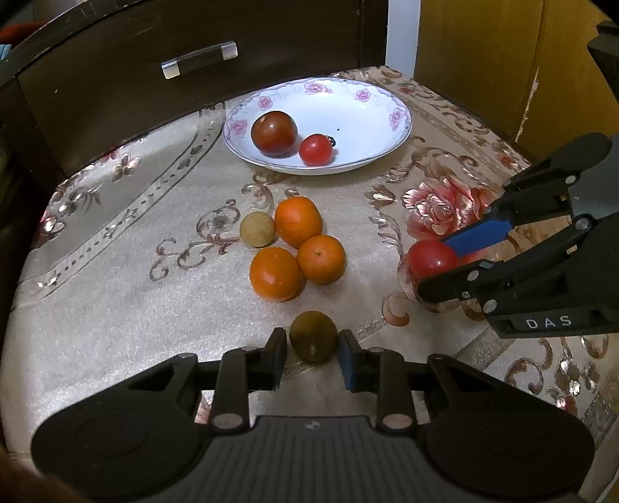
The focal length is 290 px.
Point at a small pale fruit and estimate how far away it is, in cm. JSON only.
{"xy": [257, 229], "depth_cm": 19.2}
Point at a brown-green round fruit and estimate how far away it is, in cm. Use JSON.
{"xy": [312, 337], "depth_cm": 14.8}
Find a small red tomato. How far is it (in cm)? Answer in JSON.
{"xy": [316, 149], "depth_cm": 22.2}
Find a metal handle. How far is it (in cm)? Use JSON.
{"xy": [199, 60], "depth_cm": 24.4}
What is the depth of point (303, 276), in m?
0.189
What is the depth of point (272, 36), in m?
0.268
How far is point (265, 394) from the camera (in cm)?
15.0
